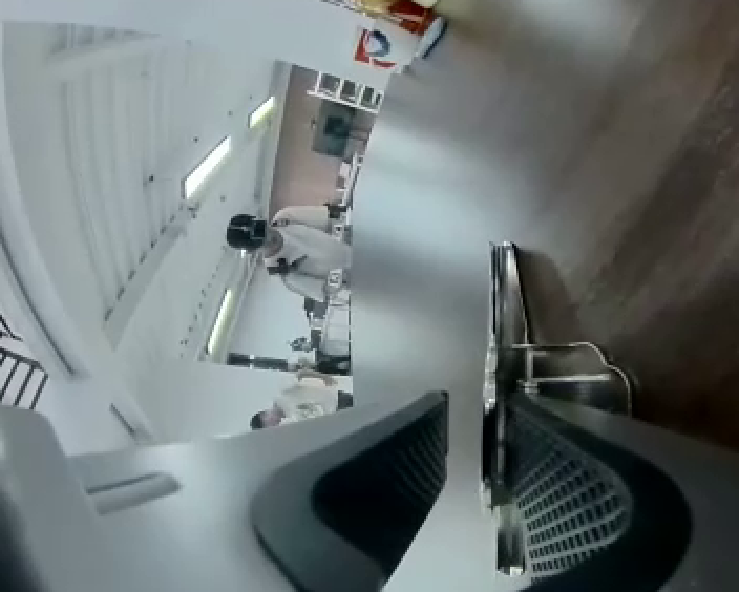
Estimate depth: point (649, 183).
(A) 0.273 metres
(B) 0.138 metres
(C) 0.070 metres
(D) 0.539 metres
C
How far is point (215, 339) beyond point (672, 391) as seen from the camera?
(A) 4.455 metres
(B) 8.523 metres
A
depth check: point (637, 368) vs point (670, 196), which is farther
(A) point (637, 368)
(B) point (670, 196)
A
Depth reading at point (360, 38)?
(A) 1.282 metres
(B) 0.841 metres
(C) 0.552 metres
C
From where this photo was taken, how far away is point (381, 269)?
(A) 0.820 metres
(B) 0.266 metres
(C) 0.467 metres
C
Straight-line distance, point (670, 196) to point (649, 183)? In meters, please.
0.010 metres
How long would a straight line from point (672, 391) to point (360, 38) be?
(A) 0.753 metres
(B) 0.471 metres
A
